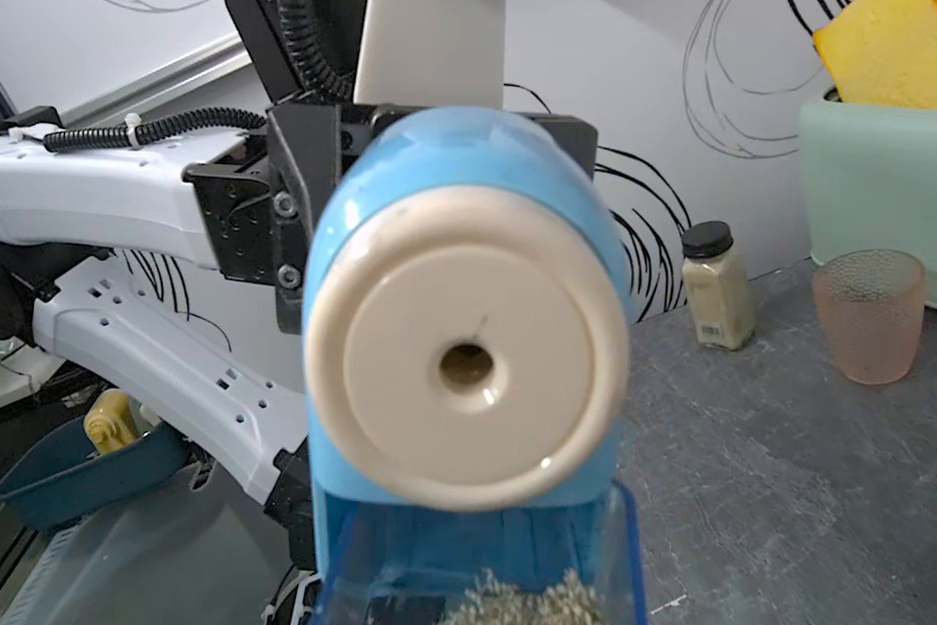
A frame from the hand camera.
Input: What size is the pink dimpled cup along its longest edge (inches)?
Output: about 3.8 in
